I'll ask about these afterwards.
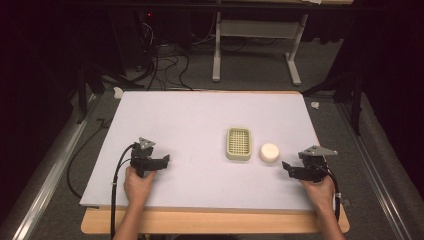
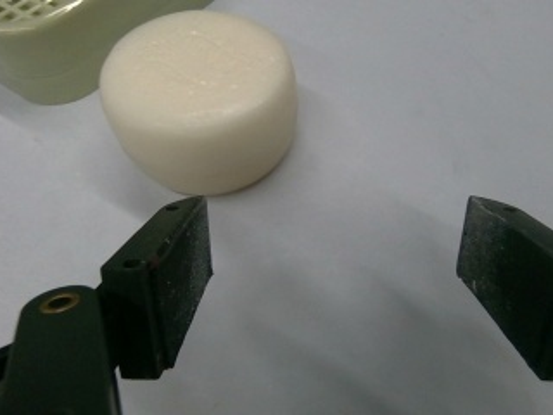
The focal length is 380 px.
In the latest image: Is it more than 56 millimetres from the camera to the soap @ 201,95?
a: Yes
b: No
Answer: a
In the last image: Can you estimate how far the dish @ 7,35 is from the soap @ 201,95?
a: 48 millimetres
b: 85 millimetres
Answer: b
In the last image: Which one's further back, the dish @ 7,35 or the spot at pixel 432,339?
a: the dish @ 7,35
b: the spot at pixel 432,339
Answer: a
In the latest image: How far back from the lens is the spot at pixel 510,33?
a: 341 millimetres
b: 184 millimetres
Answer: b
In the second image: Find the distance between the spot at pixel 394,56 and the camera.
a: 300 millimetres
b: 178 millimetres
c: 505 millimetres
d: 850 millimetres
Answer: b
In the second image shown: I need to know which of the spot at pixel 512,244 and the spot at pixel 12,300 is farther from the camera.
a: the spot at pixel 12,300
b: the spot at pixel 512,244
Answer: a
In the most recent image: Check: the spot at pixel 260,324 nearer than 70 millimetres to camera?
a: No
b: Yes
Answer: a
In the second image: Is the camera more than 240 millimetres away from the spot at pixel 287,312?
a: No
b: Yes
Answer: a
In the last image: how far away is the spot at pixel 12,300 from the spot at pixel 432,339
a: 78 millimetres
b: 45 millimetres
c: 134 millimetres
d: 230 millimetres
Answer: c
